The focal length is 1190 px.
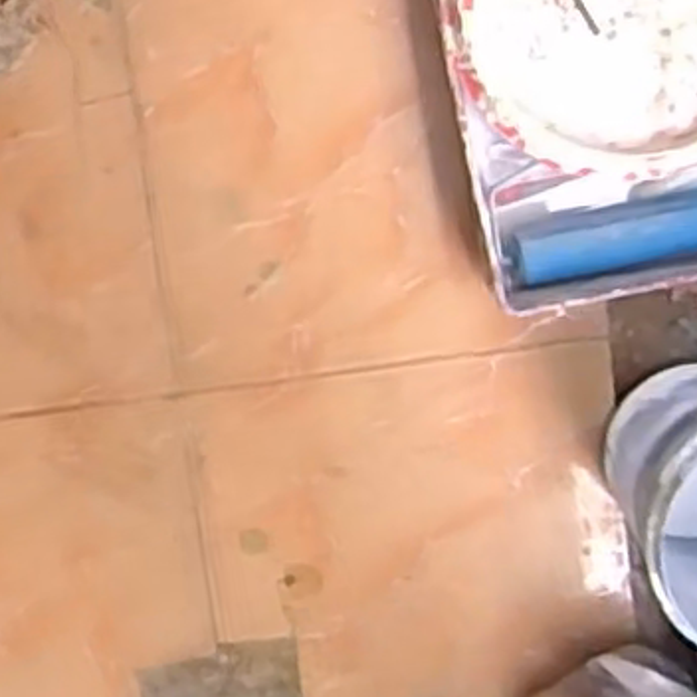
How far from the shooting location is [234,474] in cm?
112.7

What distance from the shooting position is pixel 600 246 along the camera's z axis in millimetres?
1046

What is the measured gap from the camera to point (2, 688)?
118.4 centimetres

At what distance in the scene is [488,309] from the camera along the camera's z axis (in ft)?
3.62

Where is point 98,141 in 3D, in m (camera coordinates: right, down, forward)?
(-0.223, -0.184, 1.032)

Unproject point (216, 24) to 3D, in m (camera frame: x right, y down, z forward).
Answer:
(-0.115, -0.284, 1.011)

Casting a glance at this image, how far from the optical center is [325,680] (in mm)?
1196

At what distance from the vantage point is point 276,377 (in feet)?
3.62

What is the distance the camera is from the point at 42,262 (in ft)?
3.48

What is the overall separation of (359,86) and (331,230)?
0.437 ft

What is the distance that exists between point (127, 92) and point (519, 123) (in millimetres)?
343

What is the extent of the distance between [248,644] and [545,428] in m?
0.35

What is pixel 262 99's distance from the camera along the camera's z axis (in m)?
1.03

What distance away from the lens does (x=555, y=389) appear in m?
1.14

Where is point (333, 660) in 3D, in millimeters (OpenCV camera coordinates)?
(-17, 294, 1193)
